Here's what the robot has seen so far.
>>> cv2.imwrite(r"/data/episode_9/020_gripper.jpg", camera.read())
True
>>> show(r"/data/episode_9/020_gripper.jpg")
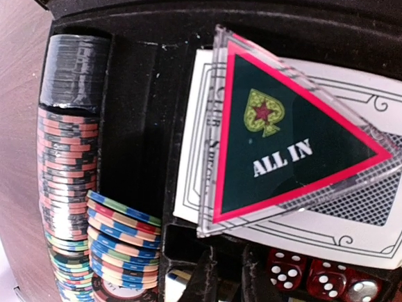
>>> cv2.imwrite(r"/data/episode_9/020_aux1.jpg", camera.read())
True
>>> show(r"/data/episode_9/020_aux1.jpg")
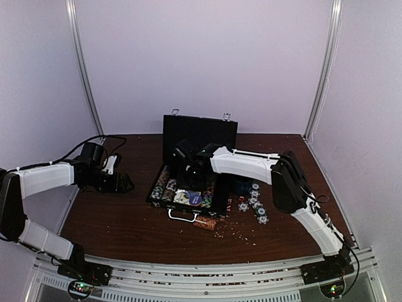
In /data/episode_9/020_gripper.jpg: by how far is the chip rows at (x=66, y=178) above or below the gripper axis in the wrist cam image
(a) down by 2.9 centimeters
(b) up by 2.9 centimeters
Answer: (b)
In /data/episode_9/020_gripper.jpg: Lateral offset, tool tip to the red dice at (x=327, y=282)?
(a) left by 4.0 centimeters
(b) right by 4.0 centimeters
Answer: (b)
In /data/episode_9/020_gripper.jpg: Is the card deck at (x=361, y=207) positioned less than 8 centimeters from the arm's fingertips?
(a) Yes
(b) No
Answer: (a)
